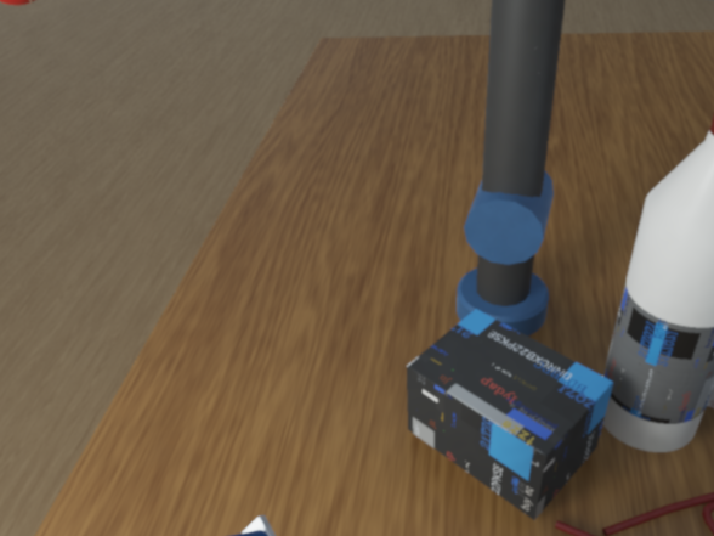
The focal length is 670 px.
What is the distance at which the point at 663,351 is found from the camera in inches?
21.26

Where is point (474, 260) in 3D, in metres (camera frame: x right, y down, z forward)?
(0.147, -0.009, 0.847)

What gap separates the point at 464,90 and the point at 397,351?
2.238 feet

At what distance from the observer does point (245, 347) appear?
0.751 m

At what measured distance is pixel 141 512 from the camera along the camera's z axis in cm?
59.3

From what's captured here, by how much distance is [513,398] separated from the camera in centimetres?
55.5

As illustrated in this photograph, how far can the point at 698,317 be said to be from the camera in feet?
1.673

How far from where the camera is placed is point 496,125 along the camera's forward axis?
1.990ft

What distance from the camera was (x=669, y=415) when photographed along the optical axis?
1.899ft

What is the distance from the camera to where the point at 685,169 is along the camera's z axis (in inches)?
18.96

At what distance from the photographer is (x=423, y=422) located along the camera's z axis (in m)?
0.618

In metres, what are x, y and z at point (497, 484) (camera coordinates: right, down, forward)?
(0.121, 0.187, 0.579)

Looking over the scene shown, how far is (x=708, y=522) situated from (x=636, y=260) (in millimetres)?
223

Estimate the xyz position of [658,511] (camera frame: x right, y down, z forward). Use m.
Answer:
(0.250, 0.201, 0.559)
